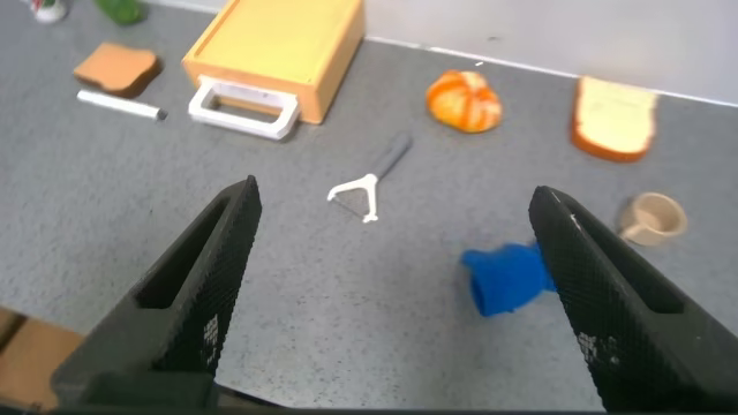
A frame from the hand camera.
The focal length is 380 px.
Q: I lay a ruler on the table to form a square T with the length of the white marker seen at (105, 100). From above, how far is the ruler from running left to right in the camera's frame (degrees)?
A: 71
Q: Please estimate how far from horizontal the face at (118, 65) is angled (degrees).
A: 1
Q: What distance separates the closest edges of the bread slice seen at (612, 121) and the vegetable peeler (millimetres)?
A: 223
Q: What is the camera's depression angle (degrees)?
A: 62
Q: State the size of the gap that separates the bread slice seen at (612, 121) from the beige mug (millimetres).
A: 67
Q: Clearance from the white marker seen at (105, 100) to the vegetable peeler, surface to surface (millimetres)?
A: 286
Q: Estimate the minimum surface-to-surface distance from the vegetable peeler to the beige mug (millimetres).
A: 273
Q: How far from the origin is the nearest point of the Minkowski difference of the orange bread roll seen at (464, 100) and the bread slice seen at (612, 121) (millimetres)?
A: 97
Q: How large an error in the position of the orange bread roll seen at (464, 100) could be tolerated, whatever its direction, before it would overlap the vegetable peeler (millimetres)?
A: 48
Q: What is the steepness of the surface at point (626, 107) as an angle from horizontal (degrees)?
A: 0
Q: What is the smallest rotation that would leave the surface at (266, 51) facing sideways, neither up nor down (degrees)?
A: 89
